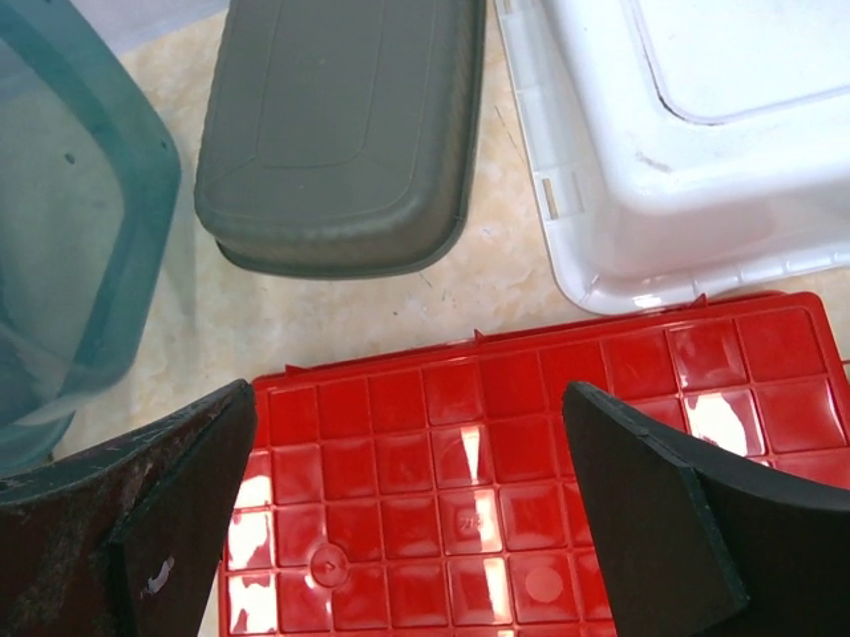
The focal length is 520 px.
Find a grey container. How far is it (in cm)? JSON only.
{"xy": [335, 166], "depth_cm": 42.0}
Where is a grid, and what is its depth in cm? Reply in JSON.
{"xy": [408, 504], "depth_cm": 33.2}
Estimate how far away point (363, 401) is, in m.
0.353
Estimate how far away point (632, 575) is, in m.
0.103
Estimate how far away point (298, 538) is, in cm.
34.6
